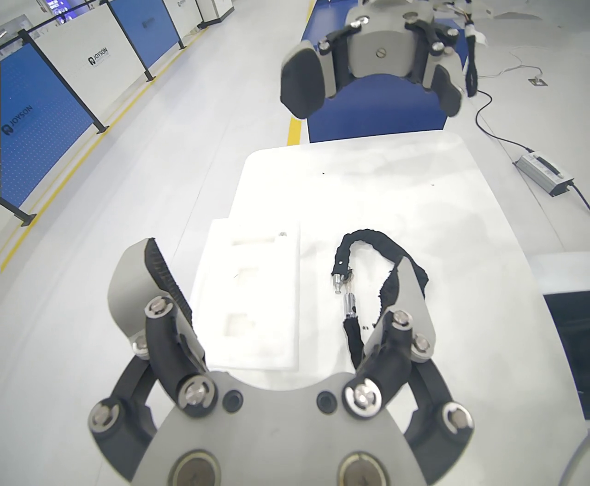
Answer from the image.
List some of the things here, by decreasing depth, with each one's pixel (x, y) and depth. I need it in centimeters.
white barrier panel: [185, 15], 409.6 cm
blue barrier panel: [149, 26], 328.0 cm
white barrier panel: [90, 50], 246.7 cm
blue barrier panel: [377, 104], 60.6 cm
white foam tray: [244, 301], 39.8 cm

